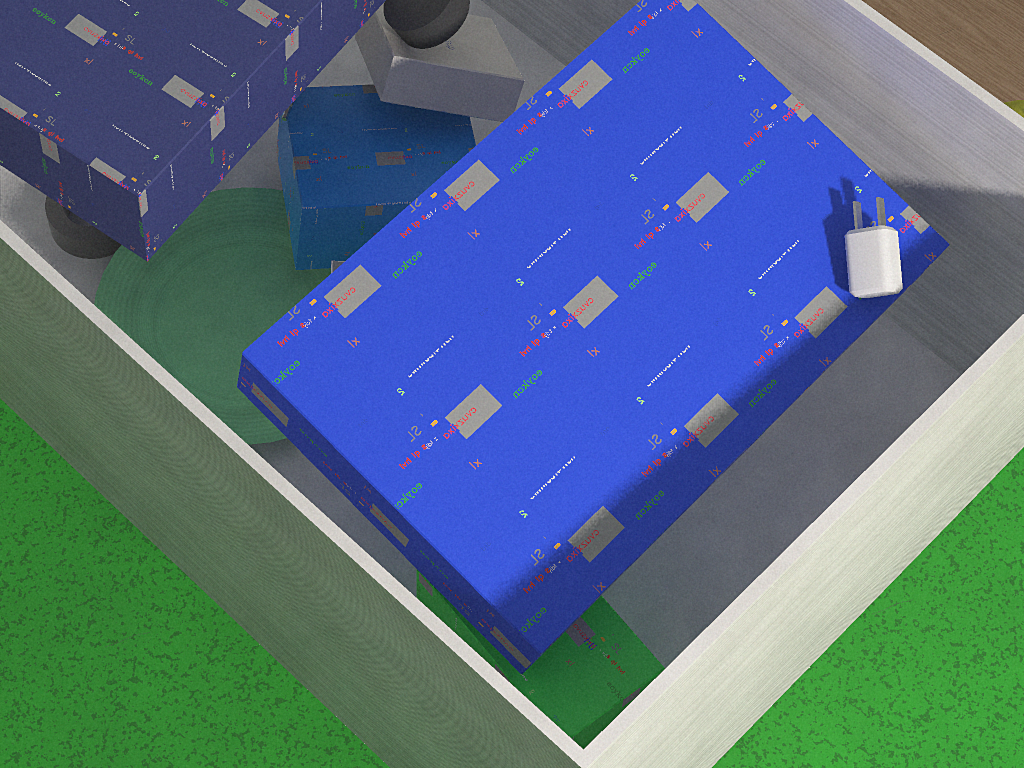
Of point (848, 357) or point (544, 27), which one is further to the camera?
point (544, 27)

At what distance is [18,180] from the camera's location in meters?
1.355

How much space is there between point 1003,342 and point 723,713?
0.224 meters

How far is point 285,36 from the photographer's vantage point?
3.869 feet

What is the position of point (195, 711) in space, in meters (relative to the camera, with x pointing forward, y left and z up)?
(1.196, 0.165, -0.171)

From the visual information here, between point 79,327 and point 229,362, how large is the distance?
221mm

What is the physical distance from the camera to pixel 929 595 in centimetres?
124.4

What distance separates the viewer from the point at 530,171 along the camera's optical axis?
1.149 meters

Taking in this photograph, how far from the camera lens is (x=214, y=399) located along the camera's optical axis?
127.7cm

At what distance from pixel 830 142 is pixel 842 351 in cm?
11.3

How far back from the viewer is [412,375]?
1107 mm

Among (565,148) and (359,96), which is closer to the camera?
(565,148)

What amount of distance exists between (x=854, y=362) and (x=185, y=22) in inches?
16.69

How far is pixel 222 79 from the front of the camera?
1.164 meters

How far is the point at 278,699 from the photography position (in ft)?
3.940

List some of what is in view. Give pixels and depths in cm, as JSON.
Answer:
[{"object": "charger", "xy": [873, 256], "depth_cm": 113.8}]

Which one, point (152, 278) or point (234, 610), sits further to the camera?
point (152, 278)

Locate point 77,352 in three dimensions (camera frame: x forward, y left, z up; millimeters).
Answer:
(1108, 210, 15)
